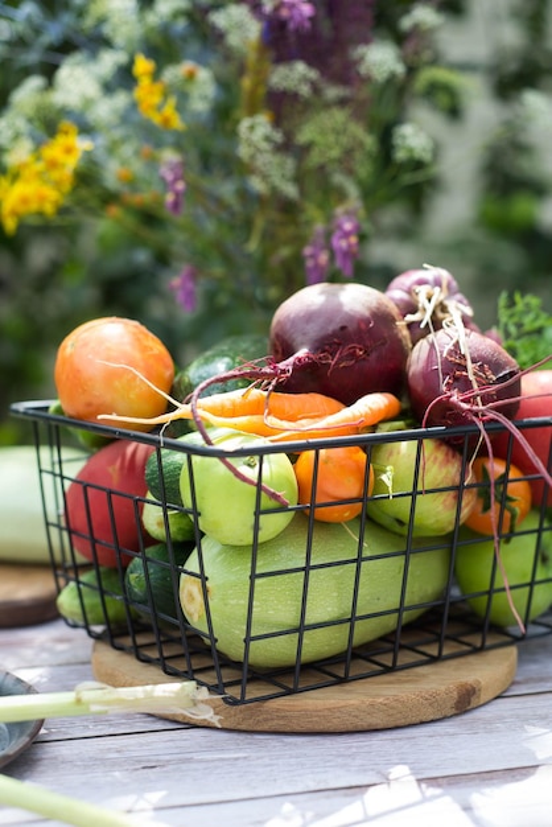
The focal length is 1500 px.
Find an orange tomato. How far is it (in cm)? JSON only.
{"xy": [112, 371], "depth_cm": 88.0}
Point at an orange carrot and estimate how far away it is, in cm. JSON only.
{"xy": [285, 428], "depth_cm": 81.8}
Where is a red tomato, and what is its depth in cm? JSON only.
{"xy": [108, 502], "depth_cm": 88.3}
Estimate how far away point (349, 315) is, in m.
0.874
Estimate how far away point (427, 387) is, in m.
0.855
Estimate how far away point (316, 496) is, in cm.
81.7
